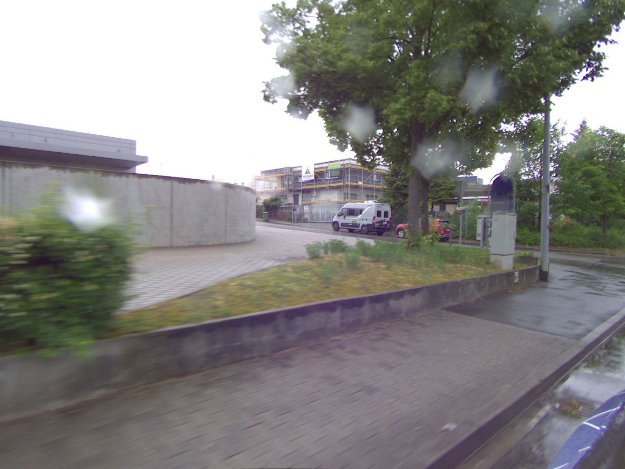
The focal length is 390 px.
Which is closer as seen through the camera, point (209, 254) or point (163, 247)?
point (209, 254)

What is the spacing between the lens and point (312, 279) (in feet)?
18.5

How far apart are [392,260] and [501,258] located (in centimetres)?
325

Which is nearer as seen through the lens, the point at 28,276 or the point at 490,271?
the point at 28,276

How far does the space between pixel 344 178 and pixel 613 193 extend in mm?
26815

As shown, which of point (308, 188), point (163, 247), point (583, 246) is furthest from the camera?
point (308, 188)

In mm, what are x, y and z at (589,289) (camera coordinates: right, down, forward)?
(6268, 1200, 9337)

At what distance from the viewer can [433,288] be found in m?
6.43

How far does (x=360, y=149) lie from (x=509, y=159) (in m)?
18.7

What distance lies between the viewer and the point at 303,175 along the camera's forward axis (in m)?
52.9

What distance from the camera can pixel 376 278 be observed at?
6.28 meters

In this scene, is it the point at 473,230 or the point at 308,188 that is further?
the point at 308,188

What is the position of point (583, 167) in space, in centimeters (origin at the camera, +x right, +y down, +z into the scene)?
(1847, -441, 2797)

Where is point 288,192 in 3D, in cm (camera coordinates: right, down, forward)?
(-359, -598, 5694)

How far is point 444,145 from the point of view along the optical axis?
14845 mm

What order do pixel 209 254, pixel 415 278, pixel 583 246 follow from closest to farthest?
pixel 415 278, pixel 209 254, pixel 583 246

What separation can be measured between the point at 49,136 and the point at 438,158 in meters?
32.9

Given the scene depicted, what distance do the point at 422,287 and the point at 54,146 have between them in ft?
102

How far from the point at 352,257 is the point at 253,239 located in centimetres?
1104

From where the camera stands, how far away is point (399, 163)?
48.0 feet

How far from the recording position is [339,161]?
48.2m

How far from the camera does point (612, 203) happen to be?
90.3 feet

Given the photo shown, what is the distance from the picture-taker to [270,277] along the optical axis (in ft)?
17.8
